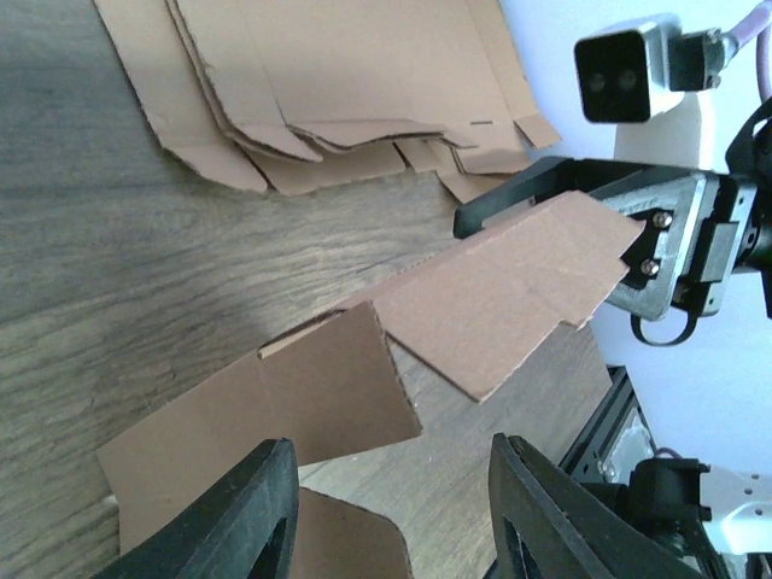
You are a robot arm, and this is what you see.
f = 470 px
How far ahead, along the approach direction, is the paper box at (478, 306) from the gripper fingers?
2.1 cm
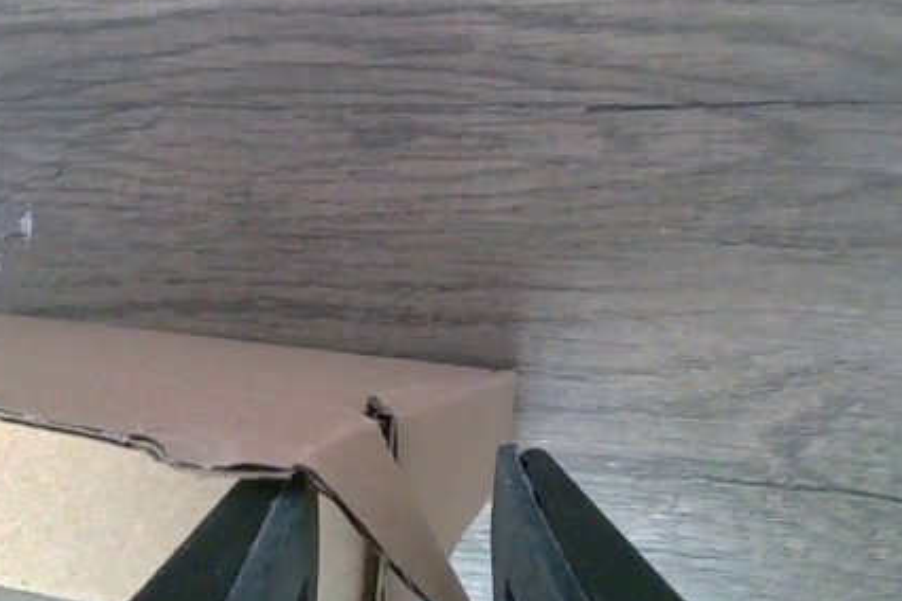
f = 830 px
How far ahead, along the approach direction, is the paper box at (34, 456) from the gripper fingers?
1.6 cm
